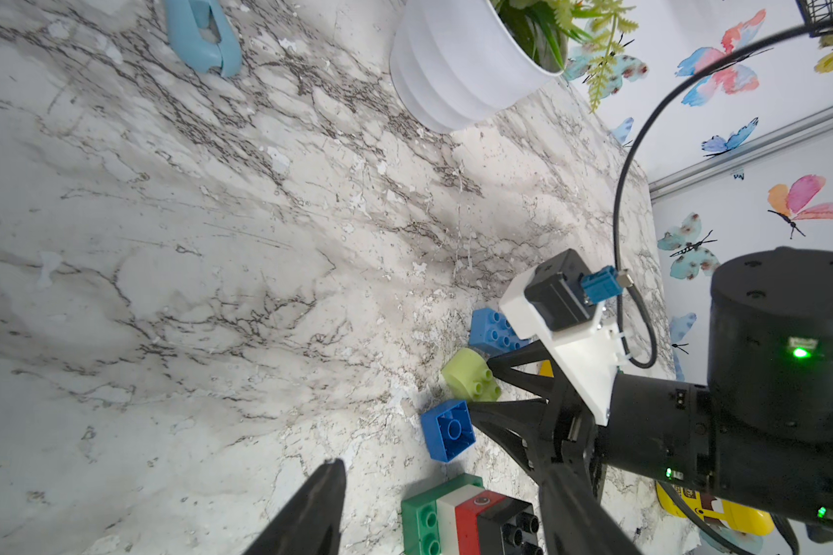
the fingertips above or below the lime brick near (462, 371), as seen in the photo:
Below.
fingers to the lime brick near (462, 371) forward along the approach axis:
5.9 inches.
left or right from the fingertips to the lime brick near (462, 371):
Right.
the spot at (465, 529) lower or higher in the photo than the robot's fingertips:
Lower.
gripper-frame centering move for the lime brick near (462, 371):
Right 0.7 inches, down 3.6 inches.
